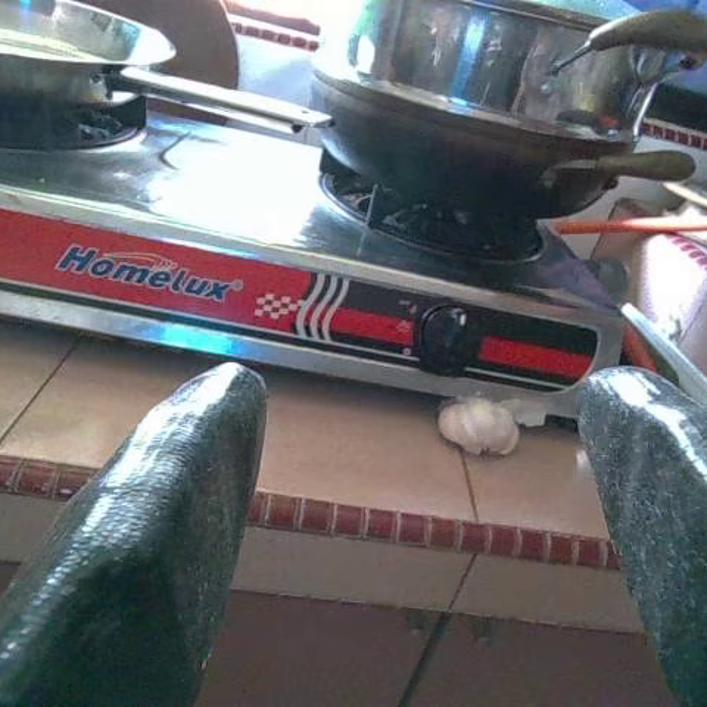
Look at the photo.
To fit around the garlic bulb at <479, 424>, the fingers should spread 2.1 in.
